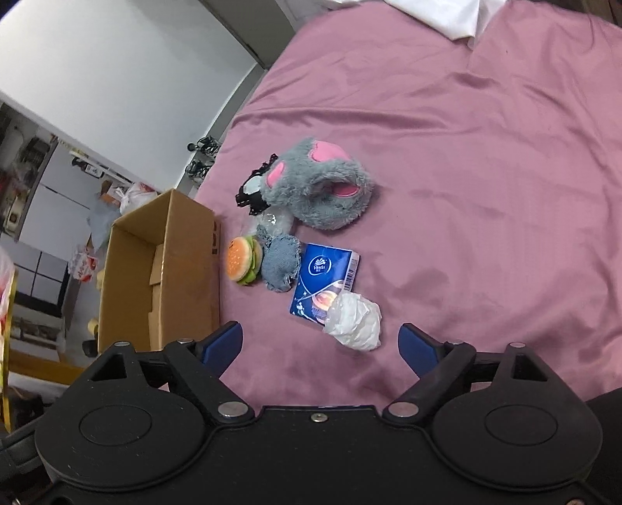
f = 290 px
Q1. How far is the pink bedspread @ x=486, y=175 away from the grey furry slipper @ x=319, y=187?
A1. A string stretched from the pink bedspread @ x=486, y=175 to the grey furry slipper @ x=319, y=187 would measure 14.6 cm.

Q2. The crumpled white tissue @ x=354, y=323 width?
A2. The crumpled white tissue @ x=354, y=323 has a width of 4.4 cm.

Q3. Distance, the blue tissue pack @ x=323, y=284 to the empty cardboard box @ x=163, y=272?
A3. distance from the blue tissue pack @ x=323, y=284 to the empty cardboard box @ x=163, y=272 is roughly 16.0 cm

Q4. Between the crumpled white tissue @ x=354, y=323 and the blue tissue pack @ x=323, y=284, which is further from where the shot was taken?
A4. In terms of distance to the camera, between the blue tissue pack @ x=323, y=284 and the crumpled white tissue @ x=354, y=323 the larger belongs to the blue tissue pack.

Q5. what length is the blue tissue pack @ x=323, y=284
A5. The length of the blue tissue pack @ x=323, y=284 is about 6.8 cm.

Q6. How far is the burger plush @ x=243, y=260 away from the crumpled white tissue @ x=354, y=323?
A6. The Euclidean distance from the burger plush @ x=243, y=260 to the crumpled white tissue @ x=354, y=323 measures 13.6 cm.

